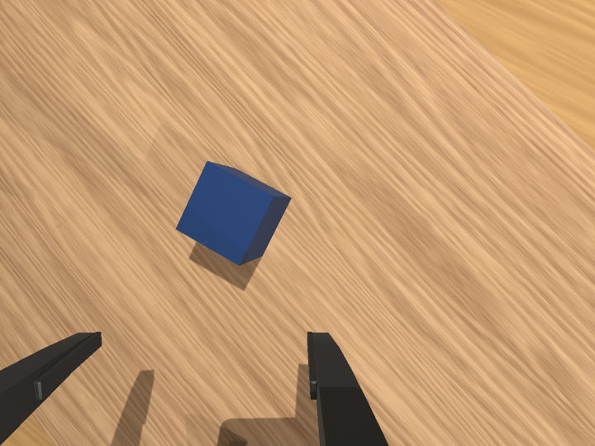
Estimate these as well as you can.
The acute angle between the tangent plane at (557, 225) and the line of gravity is 90°.
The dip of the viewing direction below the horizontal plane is 78°.
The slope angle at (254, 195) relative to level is 0°.
